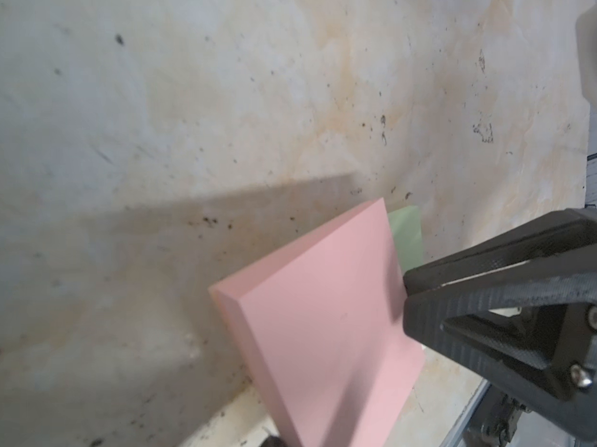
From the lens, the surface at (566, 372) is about 88 mm away.
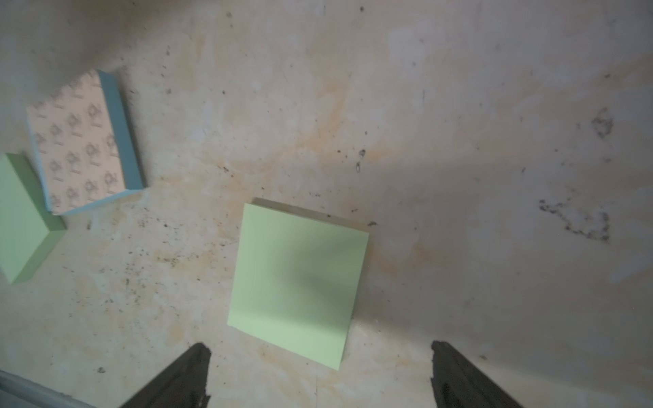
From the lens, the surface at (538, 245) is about 105 mm away.
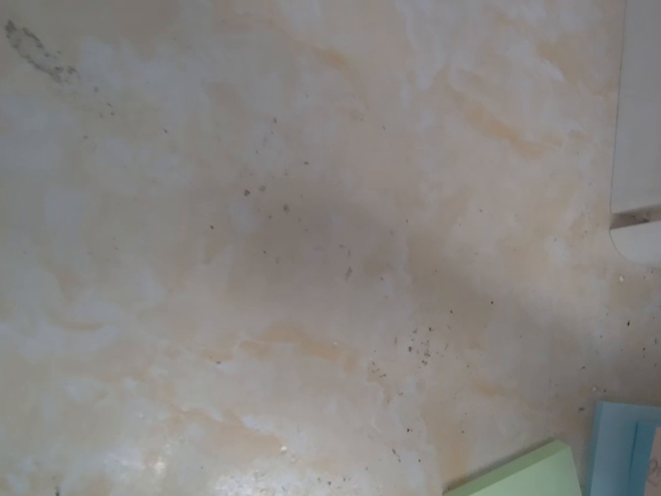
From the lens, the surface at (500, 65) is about 218 mm away.
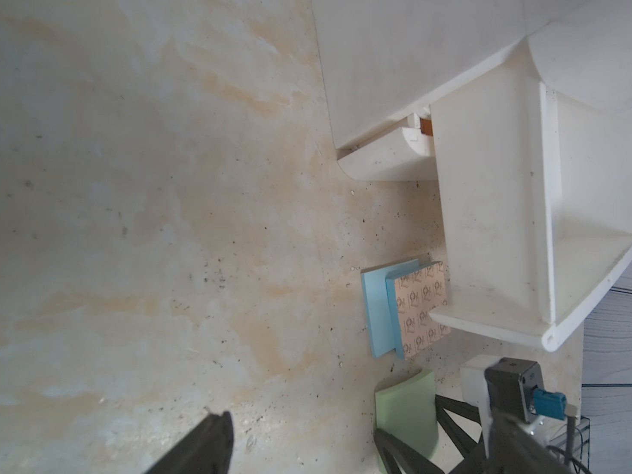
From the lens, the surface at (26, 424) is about 149 mm away.
